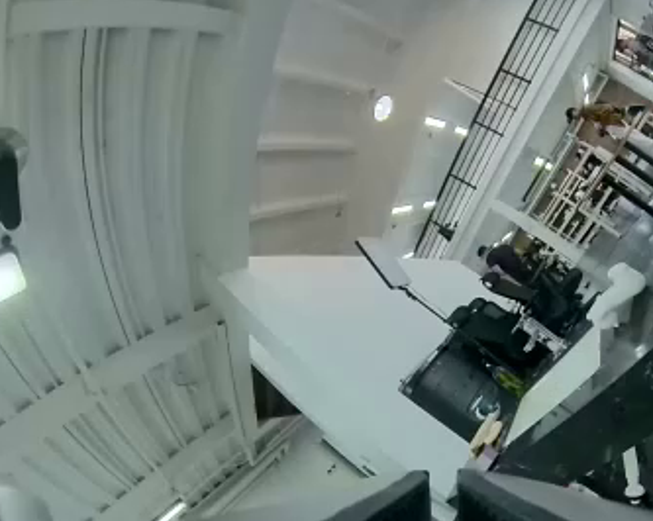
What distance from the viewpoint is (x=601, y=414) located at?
341mm

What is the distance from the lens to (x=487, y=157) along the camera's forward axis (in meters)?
5.882

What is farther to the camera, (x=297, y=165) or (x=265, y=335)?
(x=297, y=165)

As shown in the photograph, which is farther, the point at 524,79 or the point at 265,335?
the point at 524,79

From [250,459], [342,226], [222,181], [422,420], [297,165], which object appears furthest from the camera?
[342,226]

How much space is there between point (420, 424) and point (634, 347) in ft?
4.366

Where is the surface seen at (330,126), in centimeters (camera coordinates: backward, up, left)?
(-706.8, 312.1, 3.0)

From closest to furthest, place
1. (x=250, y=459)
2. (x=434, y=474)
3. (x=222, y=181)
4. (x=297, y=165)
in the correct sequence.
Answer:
(x=434, y=474) < (x=222, y=181) < (x=250, y=459) < (x=297, y=165)

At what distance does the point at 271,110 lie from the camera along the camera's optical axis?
19.517 ft

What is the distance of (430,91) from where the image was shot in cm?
643.7

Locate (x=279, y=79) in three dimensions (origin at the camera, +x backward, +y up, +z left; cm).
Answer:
(-558.6, 336.2, 103.5)

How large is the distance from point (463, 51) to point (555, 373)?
7.380m

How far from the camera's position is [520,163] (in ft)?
17.964

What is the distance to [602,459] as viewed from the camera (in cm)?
33.8

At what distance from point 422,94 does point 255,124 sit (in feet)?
20.619

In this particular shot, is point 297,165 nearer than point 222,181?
No

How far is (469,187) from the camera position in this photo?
6.400 m

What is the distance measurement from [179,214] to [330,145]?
19.349 feet

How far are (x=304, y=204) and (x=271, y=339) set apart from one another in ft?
19.894

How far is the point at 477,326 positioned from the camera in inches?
85.83

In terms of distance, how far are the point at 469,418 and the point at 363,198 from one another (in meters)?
7.414

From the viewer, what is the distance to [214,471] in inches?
149.50

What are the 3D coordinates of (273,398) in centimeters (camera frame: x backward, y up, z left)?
(-376.8, -175.8, 77.8)
